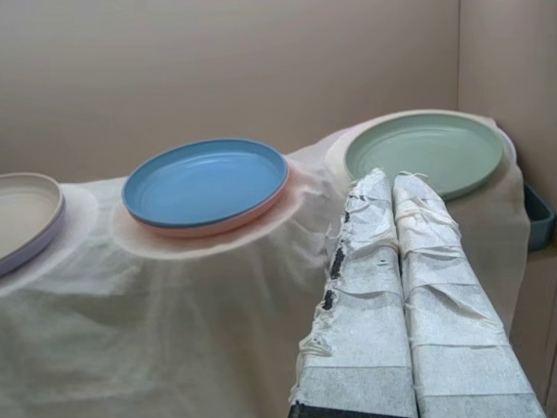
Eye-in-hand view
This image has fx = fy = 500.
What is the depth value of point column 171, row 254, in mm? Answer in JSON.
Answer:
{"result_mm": 555}
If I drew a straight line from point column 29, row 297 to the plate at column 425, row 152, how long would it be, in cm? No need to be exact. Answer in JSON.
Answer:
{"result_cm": 49}
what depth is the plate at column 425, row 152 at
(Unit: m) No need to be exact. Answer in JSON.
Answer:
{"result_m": 0.65}
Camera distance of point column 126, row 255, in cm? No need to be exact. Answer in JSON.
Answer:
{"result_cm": 57}
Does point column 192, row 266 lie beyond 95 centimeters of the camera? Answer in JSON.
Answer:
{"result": false}
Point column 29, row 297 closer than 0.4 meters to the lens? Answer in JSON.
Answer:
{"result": false}
